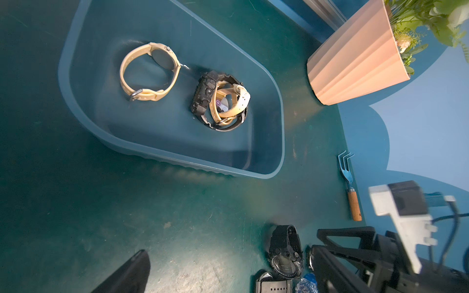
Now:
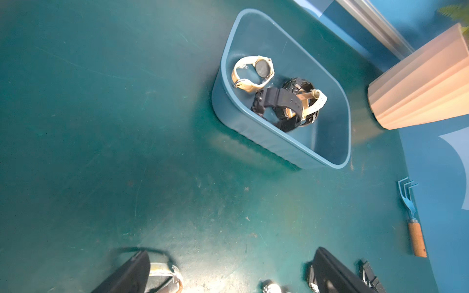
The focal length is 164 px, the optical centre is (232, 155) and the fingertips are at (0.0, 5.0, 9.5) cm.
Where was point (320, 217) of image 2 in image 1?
[264, 221]
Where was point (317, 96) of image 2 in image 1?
[239, 93]
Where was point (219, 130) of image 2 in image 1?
[113, 159]
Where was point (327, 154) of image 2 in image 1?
[263, 155]
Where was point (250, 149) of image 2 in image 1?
[168, 170]
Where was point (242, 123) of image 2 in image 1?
[138, 153]
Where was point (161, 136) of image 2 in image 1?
[1, 198]
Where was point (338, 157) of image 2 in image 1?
[273, 159]
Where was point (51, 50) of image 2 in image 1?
out of view
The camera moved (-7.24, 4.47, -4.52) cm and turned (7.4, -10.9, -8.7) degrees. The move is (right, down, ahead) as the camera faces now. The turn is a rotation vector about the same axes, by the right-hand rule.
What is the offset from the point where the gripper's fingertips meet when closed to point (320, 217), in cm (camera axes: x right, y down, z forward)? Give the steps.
Match in image 1: (264, 221)
Lens distortion: small
With the camera's turn undone = (264, 221) rotated by (-7.4, 10.9, 8.7) degrees = (288, 259)
Disparity in y = 259 - 217 = 42 px
Pixels from centre = 259 - 155 = 104 px
Depth = (focal length * move down - pixels from centre * move ahead) / disparity = (164 * 4.47 - 104 * (-4.52)) / 42 = (733.08 - (-470.08)) / 42 = 1203.16 / 42 = 28.6 cm
Right of the camera ≈ 15.4 cm
Down from the camera ≈ 10.1 cm
Offset = (right, down, depth) - fingertips = (15.4, 10.1, 28.6) - (0.0, 5.0, 9.5) = (15.4, 5.1, 19.1) cm
Between the fingers? no
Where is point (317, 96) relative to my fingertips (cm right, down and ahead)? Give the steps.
Match in image 1: (239, 93)
Lens distortion: small
With the camera's turn undone = (239, 93) rotated by (-7.4, 10.9, 8.7) degrees = (278, 119)
Disparity in x = 278 - 317 = -39 px
Pixels from centre = 278 - 232 = 46 px
Depth = (focal length * move right - pixels from centre * move ahead) / disparity = (164 * (-7.24) - 46 * (-4.52)) / (-39) = (-1187.36 - (-207.92)) / (-39) = -979.44 / (-39) = 25.1 cm
Right of the camera ≈ 13.1 cm
Down from the camera ≈ -8.6 cm
Offset = (right, down, depth) - fingertips = (13.1, -8.6, 25.1) - (0.0, 5.0, 9.5) = (13.1, -13.6, 15.6) cm
Between the fingers? no
